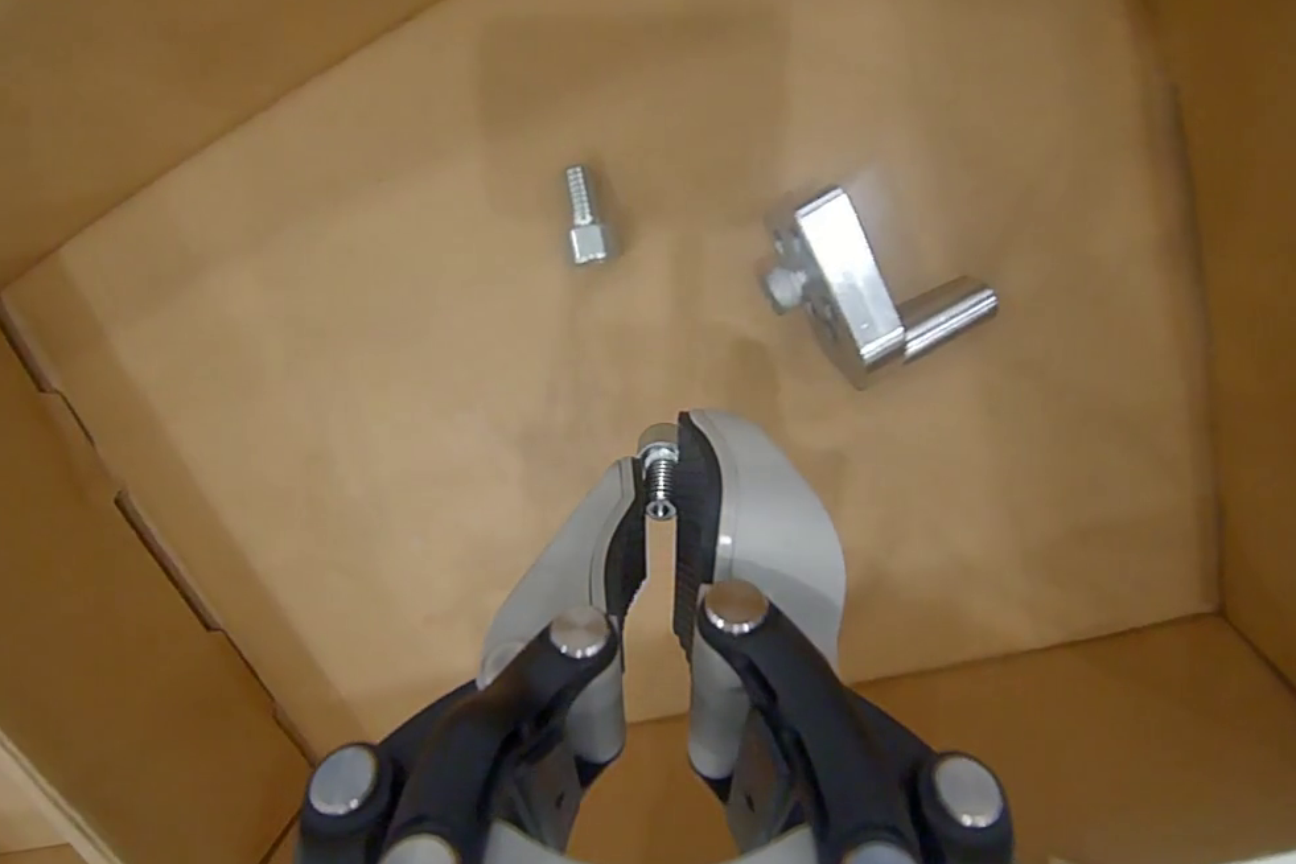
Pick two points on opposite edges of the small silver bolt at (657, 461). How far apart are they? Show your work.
Physical size: about 1.9 cm
Edges: (657, 424), (657, 519)
Apparent size = 519 - 424 = 95 px
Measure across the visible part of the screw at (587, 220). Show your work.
Physical size: about 2.1 cm
Edges: (579, 164), (593, 262)
Apparent size = sqrt((593 - 579)^2 + (262 - 164)^2) = 99 px
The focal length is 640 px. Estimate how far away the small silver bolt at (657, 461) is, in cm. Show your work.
Distance = focal length * physical size / apparent size = 640 * 1.9 / 95 = 12.8 cm
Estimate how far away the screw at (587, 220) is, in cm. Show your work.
Distance = focal length * physical size / apparent size = 640 * 2.1 / 99 = 13.6 cm
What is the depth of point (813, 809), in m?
0.066
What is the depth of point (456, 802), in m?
0.065
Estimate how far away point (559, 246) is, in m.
0.147
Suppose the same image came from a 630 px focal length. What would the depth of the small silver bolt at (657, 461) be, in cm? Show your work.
Distance = focal length * physical size / apparent size = 630 * 1.9 / 95 = 12.6 cm
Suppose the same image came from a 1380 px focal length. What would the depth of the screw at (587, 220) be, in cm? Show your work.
Distance = focal length * physical size / apparent size = 1380 * 2.1 / 99 = 29.3 cm
